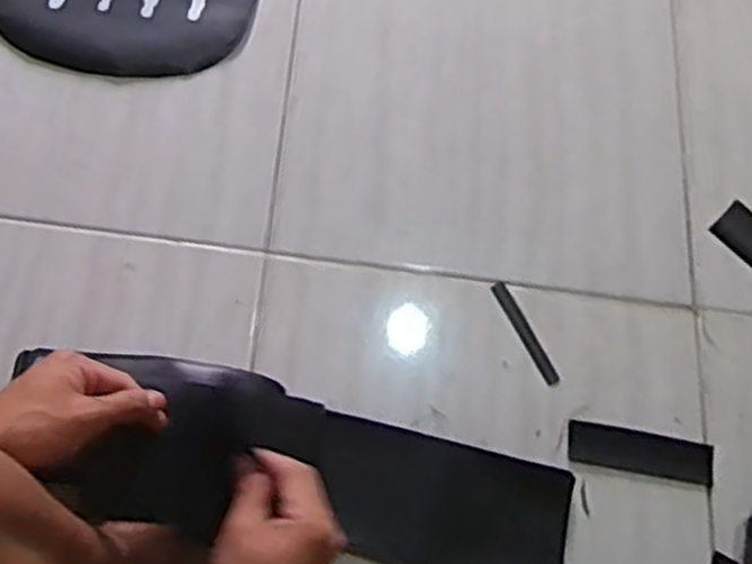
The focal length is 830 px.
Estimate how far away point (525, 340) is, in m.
0.755
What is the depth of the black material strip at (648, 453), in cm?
72.1
